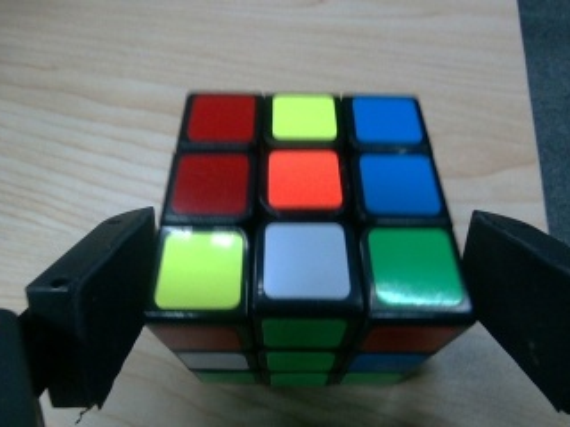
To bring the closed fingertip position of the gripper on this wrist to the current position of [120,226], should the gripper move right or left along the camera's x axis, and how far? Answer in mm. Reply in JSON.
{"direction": "left", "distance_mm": 38}

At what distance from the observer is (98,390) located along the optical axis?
0.07 m

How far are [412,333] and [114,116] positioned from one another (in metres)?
0.16

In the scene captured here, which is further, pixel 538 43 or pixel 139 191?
pixel 538 43

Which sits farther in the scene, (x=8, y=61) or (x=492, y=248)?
(x=8, y=61)

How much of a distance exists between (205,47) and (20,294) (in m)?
0.14

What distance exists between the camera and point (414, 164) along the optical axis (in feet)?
0.24

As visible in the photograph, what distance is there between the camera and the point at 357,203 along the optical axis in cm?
6.9

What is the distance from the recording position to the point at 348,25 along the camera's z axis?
0.690 ft

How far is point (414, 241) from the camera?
65 mm

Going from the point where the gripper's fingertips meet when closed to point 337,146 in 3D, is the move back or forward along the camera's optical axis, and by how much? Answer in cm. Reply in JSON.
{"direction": "back", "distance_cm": 3.7}

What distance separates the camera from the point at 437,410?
10.5 cm

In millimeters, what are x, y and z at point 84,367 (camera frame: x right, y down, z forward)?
(-32, 25, 61)

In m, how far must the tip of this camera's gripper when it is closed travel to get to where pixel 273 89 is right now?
0.09

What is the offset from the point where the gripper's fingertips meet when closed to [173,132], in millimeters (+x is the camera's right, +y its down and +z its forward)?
(-53, -41, 53)

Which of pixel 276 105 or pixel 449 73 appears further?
pixel 449 73

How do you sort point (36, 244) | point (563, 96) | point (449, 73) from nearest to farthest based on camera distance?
1. point (36, 244)
2. point (449, 73)
3. point (563, 96)

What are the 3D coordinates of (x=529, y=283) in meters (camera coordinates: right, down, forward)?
(0.044, 0.013, 0.071)

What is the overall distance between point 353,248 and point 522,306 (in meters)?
0.04

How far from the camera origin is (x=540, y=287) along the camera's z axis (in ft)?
0.23

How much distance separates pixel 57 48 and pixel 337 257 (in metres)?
0.21

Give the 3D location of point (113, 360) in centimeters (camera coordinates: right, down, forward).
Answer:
(-3.1, 2.7, 6.9)

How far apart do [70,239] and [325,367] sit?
10.1 cm

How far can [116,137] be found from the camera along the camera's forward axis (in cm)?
16.4

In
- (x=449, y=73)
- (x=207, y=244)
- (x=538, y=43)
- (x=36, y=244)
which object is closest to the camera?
(x=207, y=244)

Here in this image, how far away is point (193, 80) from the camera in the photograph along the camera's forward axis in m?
0.18

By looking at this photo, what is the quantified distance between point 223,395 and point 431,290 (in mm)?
72
